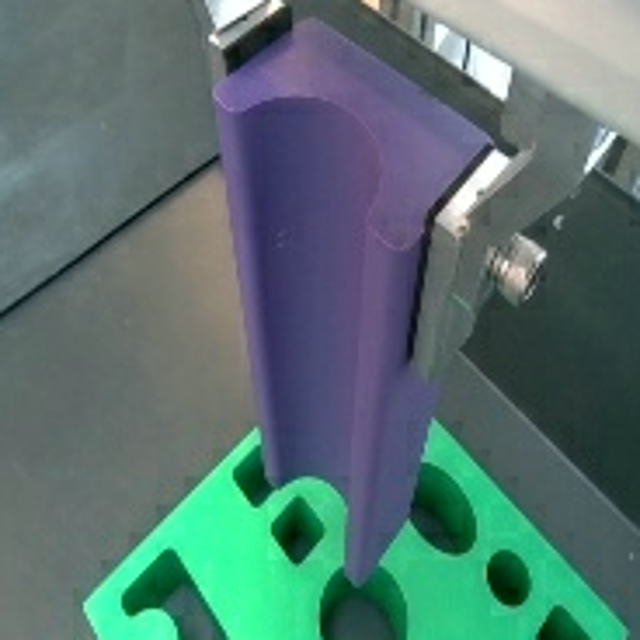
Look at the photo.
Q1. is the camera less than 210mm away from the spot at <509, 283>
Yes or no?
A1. yes

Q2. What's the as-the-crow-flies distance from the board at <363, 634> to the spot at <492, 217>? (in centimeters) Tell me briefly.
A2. A string stretched from the board at <363, 634> to the spot at <492, 217> would measure 29.5cm.

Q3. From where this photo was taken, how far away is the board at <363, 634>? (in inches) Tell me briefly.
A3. The board at <363, 634> is at a depth of 13.7in.

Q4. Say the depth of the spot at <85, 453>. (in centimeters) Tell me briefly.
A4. The distance from the camera to the spot at <85, 453> is 41.3cm.

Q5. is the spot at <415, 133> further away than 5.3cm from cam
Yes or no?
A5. yes

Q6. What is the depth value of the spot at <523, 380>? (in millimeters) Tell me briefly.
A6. From the lens, the spot at <523, 380> is about 423mm away.

